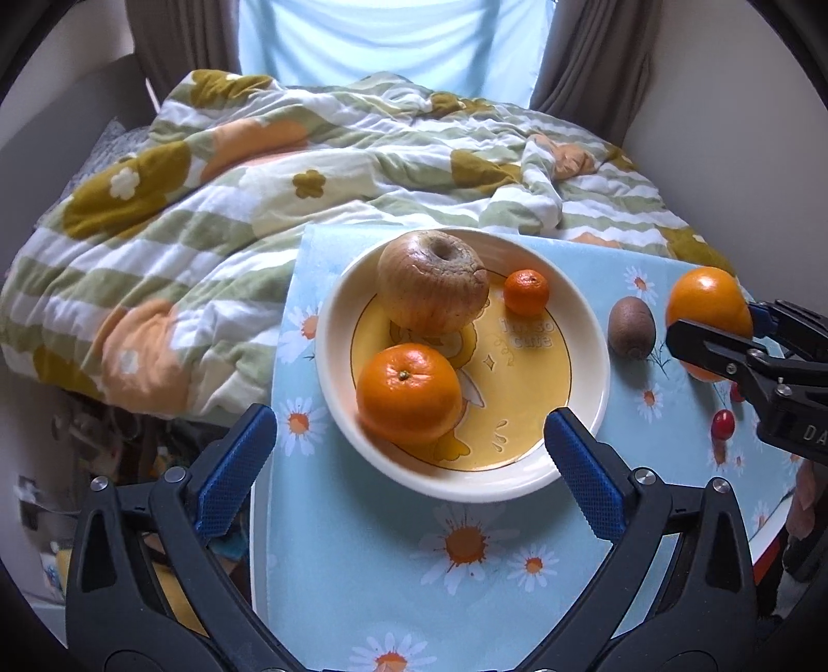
To put a marker next to the kiwi near (632, 329) on the side nearest the wrinkled brown apple near (432, 282), should it go on the right or left of the kiwi near (632, 329) in the photo?
=> left
If a laser pointer held at the wrinkled brown apple near (432, 282) put its dot on the kiwi near (632, 329), in which direction across the image was it shining, right or left?
=> right
